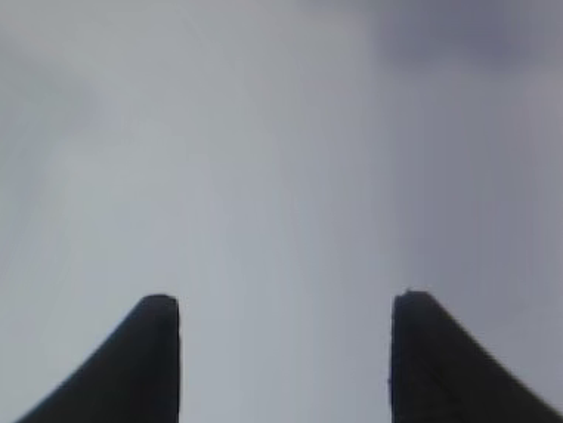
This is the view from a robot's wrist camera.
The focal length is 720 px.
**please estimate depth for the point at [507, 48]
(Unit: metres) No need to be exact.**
0.30 m

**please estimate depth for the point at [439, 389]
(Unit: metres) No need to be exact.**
0.09 m

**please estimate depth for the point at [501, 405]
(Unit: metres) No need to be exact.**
0.09 m

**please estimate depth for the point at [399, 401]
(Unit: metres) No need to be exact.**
0.11 m

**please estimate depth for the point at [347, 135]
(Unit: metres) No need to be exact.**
0.30 m

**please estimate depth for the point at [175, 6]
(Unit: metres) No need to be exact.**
0.30 m

